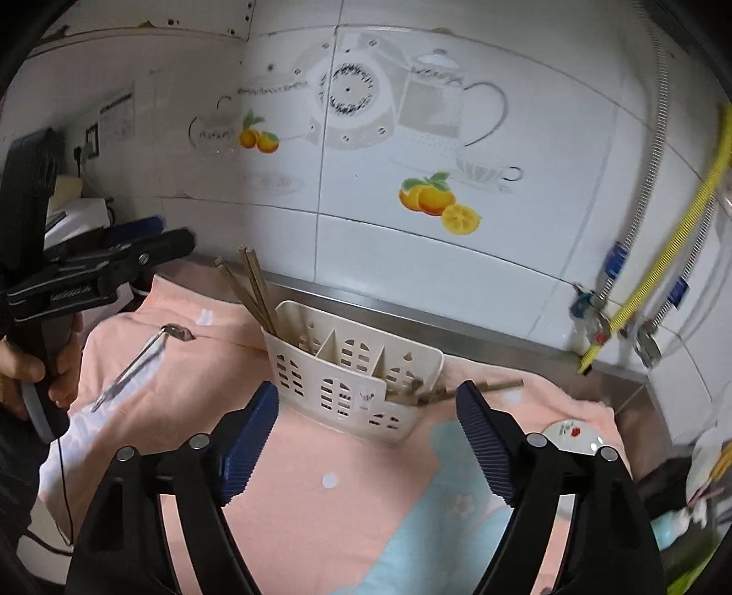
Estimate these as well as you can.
Input: Pick the farther one: the pink towel at (320, 527) or the metal spoon at (178, 332).
Output: The metal spoon
Input: I'm wondering how far the pink towel at (320, 527) is from the metal spoon at (178, 332).
Output: Approx. 371 millimetres
Input: Find the distance between the cream slotted utensil caddy at (348, 380) and the camera.
Output: Approx. 275 millimetres
Input: Estimate the distance from the camera to the point at (529, 96).
Output: Approx. 191 millimetres
Input: How far away does the point at (411, 356) sit from the point where this was shot?
Output: Approx. 315 millimetres
Input: Roughly how far is the point at (449, 506) from the cream slotted utensil caddy at (348, 380) in the actual scene?
Output: Approx. 216 millimetres
Input: how much behind the point at (492, 213) is the point at (186, 209)
Output: Approx. 106 millimetres
